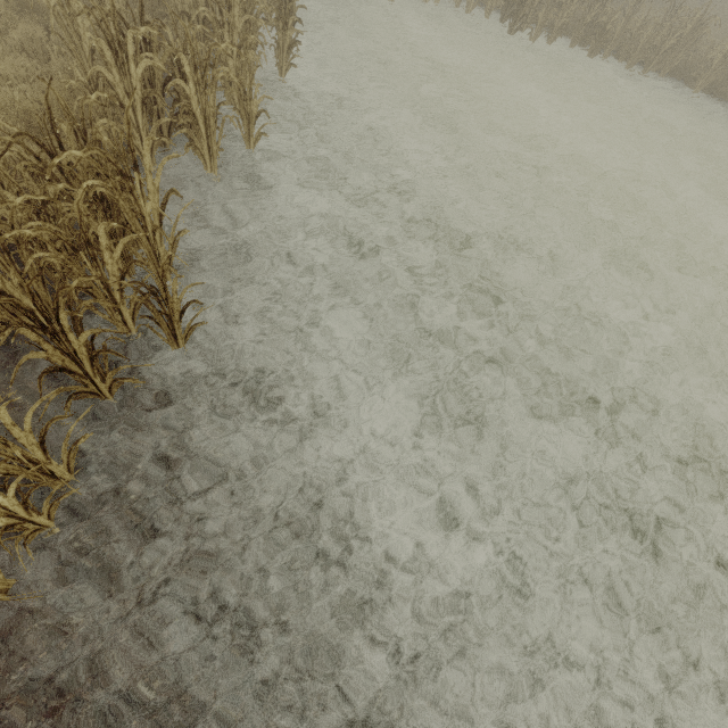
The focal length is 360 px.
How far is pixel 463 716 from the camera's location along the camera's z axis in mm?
3016

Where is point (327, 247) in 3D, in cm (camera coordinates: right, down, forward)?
(-57, -178, 557)

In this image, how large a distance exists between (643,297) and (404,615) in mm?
6938

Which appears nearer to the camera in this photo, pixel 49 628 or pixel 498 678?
pixel 49 628

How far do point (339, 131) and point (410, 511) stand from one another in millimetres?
7310

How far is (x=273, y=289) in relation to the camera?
4910 millimetres

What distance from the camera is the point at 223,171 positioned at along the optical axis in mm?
5949

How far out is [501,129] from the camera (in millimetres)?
9305

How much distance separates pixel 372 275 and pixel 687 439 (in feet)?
16.6

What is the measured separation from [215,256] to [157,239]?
1011 mm

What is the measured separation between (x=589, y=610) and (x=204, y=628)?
365 cm

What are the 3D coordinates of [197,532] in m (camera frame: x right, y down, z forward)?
(-1.50, 1.52, 3.27)

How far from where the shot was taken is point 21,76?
567 cm

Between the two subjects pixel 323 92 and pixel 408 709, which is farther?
pixel 323 92

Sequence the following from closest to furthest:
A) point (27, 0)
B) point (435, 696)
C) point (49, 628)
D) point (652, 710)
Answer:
point (49, 628)
point (435, 696)
point (652, 710)
point (27, 0)

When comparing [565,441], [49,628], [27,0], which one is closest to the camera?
[49,628]

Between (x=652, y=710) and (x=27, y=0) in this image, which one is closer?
(x=652, y=710)

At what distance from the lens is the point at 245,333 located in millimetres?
4453

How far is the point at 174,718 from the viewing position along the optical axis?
2.64 meters

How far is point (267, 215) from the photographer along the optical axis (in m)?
5.64

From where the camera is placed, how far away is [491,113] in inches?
382

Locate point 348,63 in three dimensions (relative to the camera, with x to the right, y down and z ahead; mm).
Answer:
(-389, -7626, 9227)

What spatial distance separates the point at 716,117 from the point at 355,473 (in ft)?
58.4
